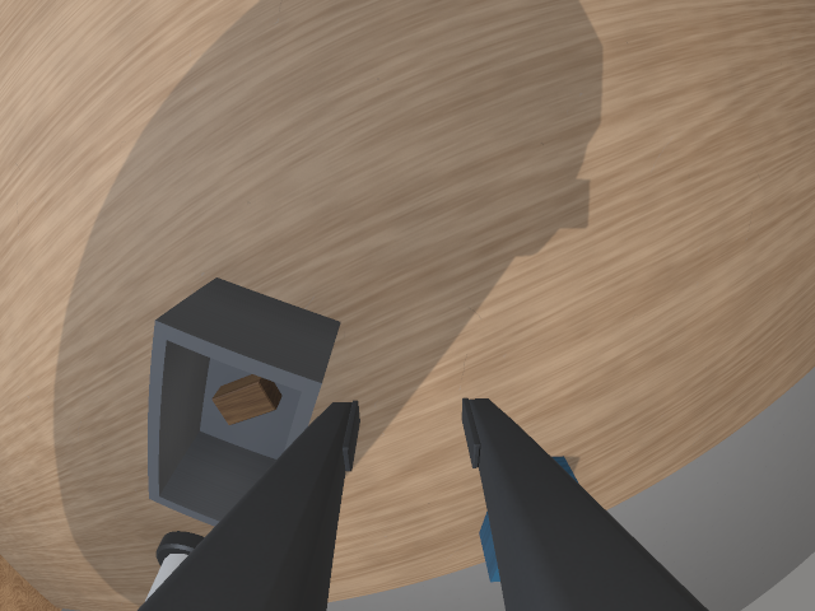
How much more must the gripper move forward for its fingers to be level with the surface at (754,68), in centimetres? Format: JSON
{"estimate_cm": 12.9}
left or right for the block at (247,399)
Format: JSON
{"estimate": "left"}
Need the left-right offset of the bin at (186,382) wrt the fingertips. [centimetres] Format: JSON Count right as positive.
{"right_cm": -12.5}
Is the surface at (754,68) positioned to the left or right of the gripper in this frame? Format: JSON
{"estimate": "right"}
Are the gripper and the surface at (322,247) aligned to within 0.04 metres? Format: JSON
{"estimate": false}
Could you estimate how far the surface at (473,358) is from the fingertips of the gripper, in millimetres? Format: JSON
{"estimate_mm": 138}
